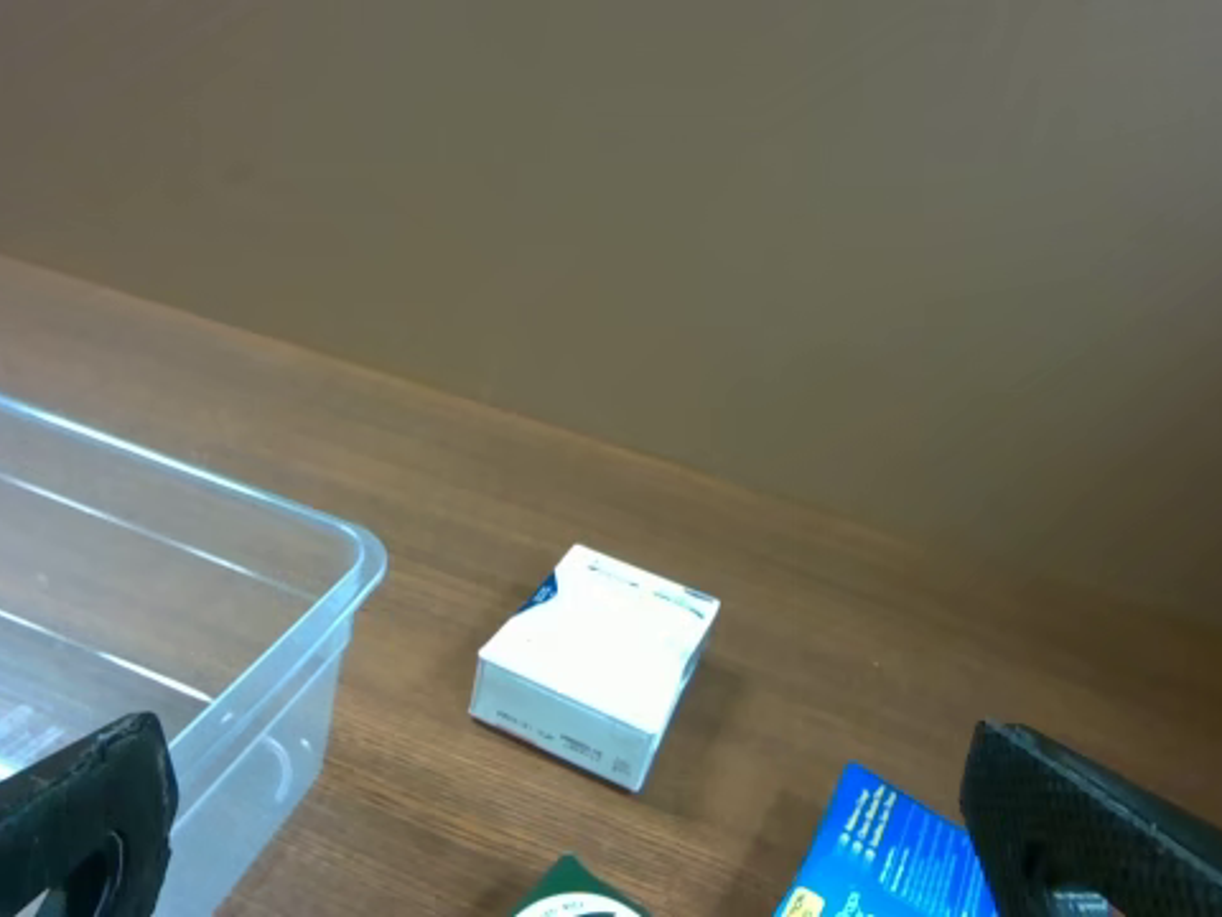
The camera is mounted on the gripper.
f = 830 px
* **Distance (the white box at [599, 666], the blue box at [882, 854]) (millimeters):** 125
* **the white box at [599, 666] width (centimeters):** 8.0
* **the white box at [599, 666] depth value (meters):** 0.344
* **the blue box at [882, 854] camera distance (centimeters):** 29.4
